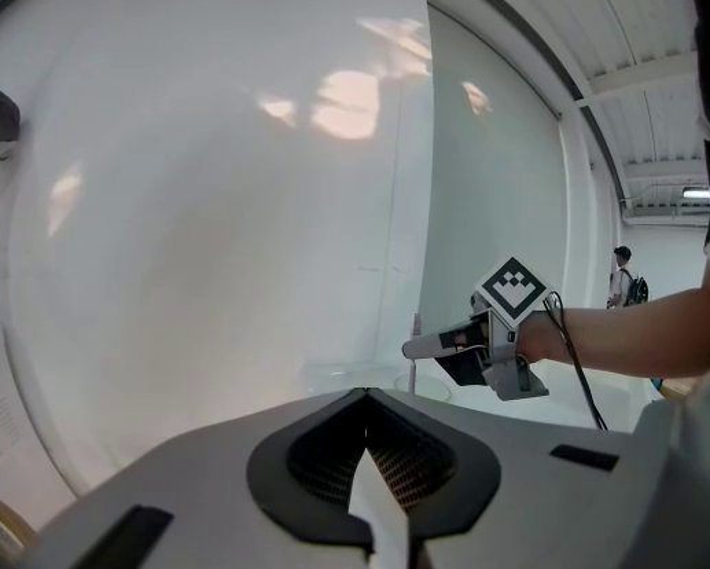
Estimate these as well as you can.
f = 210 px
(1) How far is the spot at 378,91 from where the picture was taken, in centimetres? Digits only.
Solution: 36.1
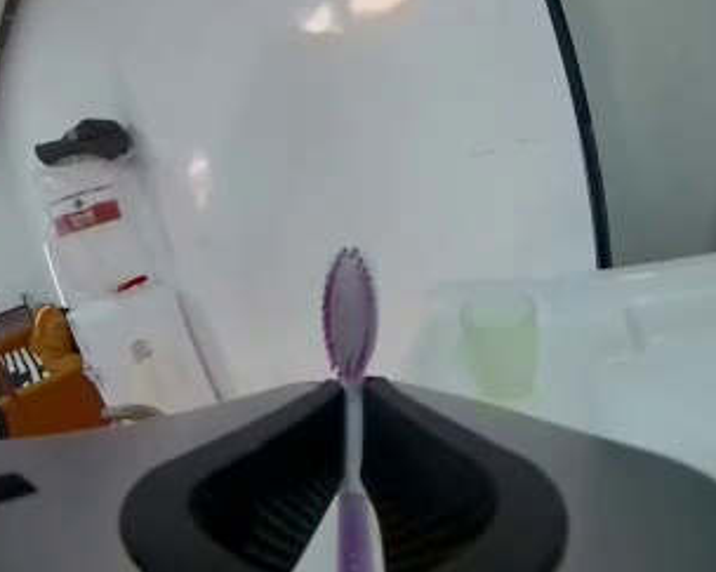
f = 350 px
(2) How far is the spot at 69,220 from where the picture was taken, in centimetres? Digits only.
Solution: 81.5
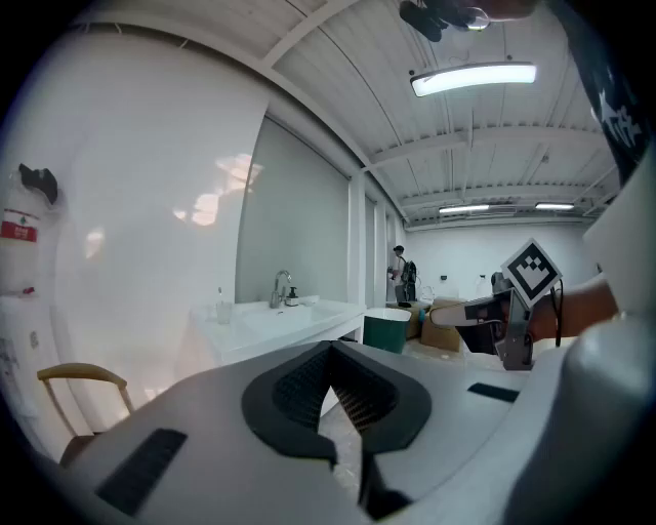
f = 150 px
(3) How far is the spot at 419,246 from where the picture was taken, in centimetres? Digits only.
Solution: 456.7
